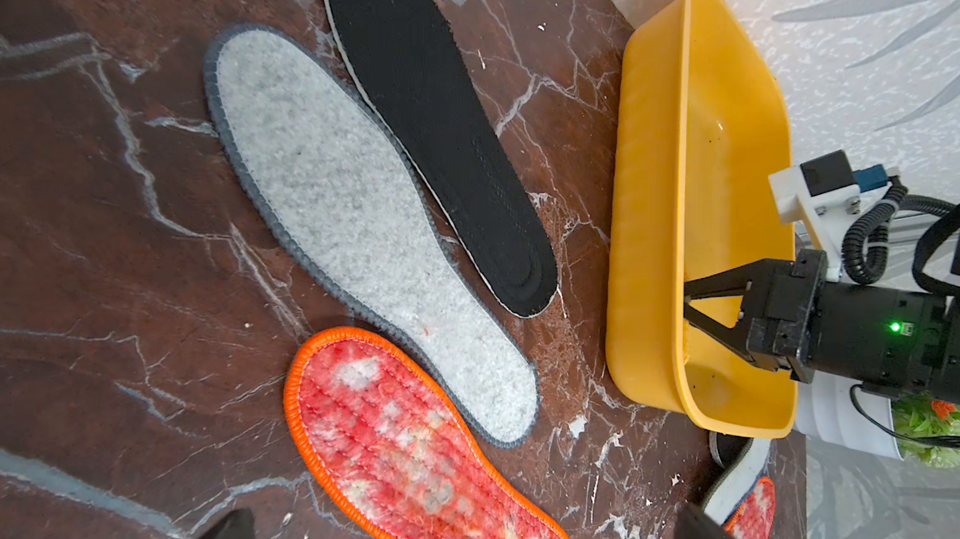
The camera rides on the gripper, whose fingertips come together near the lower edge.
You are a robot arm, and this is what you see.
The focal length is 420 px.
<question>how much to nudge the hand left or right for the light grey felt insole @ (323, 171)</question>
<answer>The side-to-side move that centers the gripper on the light grey felt insole @ (323, 171) is 70mm left.</answer>
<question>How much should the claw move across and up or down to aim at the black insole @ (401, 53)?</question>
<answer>The gripper is lined up with the black insole @ (401, 53) once it moves 37mm left and 96mm up.</answer>
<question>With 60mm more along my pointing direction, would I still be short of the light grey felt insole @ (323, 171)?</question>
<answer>Yes.</answer>
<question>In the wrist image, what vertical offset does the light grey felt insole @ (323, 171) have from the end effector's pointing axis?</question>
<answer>To line the gripper up with the light grey felt insole @ (323, 171) in its own frame, it must move 46mm up.</answer>
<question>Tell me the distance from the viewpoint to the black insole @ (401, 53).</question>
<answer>The black insole @ (401, 53) has a depth from the camera of 237mm.</answer>
